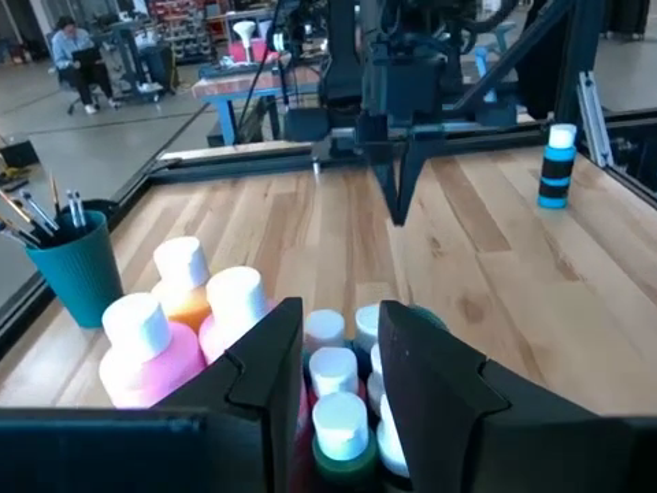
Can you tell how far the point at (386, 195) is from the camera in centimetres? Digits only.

38.0

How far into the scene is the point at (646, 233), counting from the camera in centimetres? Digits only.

50.1

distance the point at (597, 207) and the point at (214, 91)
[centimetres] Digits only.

147.1

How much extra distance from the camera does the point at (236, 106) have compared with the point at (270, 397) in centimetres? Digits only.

195.3

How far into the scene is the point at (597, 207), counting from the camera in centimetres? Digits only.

56.2

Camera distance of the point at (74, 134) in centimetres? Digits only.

412.2

